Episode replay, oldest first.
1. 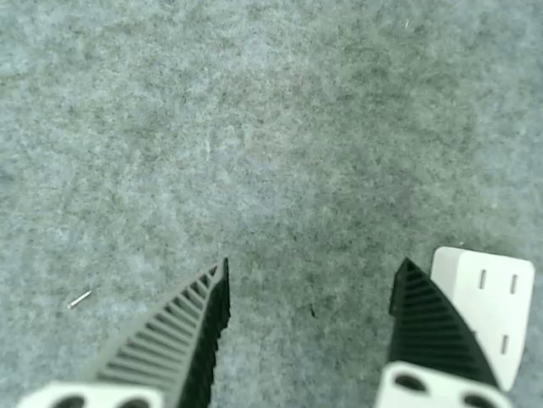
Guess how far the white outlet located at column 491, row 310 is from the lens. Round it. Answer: Looks like 5 inches.
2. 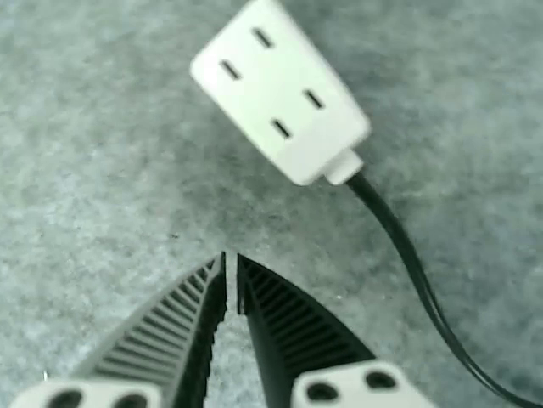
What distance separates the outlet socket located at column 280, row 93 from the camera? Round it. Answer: The depth is 4 inches.
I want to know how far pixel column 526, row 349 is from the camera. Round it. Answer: Its depth is about 5 inches.
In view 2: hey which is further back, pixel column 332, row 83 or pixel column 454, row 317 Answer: My answer is pixel column 454, row 317.
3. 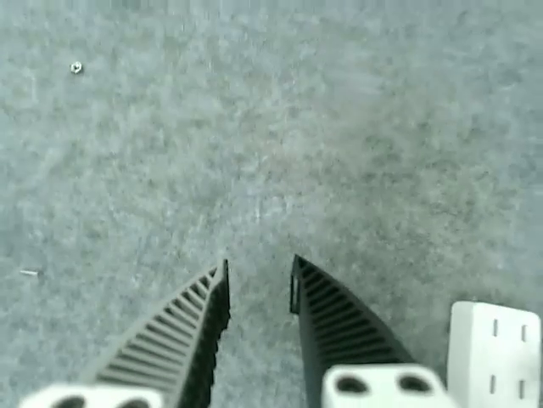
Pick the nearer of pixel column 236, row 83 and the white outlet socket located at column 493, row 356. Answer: The white outlet socket located at column 493, row 356 is in front.
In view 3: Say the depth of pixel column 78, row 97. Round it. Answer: Estimated at 7 inches.
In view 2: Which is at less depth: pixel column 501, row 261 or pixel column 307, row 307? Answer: Pretty sure it's pixel column 307, row 307.
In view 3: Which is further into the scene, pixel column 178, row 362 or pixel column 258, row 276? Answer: Pixel column 258, row 276 is further.
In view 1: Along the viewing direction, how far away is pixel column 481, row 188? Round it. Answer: About 6 inches from the camera.
